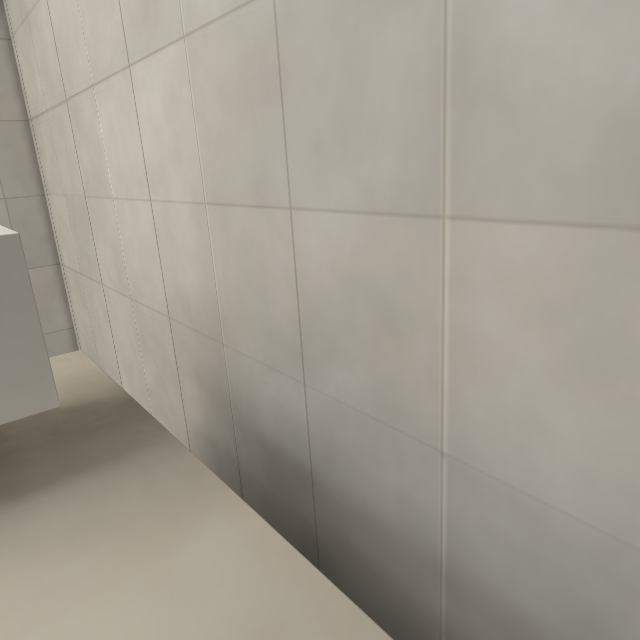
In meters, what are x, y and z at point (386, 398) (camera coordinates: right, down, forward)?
(0.094, 0.111, 0.728)

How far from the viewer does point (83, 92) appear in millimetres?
1480

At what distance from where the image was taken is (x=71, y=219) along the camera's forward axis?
194.7 centimetres

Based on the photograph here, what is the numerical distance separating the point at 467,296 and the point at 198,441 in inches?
40.30

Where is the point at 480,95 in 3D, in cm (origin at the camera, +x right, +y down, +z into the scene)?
(15.8, -22.1, 50.6)

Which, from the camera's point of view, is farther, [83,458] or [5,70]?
[5,70]

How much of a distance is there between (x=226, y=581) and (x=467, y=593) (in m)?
0.36

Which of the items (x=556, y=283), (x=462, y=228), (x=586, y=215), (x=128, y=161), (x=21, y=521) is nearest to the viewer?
(x=586, y=215)

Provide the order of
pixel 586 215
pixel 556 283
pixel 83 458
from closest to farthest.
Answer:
pixel 586 215 → pixel 556 283 → pixel 83 458

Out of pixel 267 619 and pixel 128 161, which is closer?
pixel 267 619

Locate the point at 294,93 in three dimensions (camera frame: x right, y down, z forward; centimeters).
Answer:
(-3.6, -32.2, 73.2)

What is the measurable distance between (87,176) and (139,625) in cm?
150.8

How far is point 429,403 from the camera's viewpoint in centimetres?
66.3

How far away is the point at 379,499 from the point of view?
0.80 metres

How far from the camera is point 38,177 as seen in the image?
2189mm

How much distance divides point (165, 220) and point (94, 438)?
23.48 inches

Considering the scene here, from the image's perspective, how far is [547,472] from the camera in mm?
547

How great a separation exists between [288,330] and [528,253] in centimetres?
47.5

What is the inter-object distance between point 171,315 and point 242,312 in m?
0.40

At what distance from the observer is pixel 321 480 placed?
92.5cm

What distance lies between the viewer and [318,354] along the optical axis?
33.01 inches

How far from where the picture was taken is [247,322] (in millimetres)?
1009

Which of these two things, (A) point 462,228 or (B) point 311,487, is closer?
(A) point 462,228
